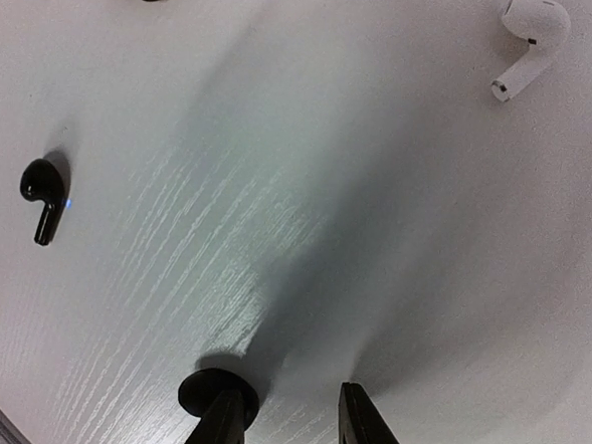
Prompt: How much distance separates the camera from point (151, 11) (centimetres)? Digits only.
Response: 8.4

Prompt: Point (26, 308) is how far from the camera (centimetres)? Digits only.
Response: 11.5

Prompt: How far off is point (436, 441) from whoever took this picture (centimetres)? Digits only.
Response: 9.4

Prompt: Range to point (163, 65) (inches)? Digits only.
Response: 3.4

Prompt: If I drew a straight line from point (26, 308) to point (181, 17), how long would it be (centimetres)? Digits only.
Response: 13.1

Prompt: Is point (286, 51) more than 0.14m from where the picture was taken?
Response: Nope

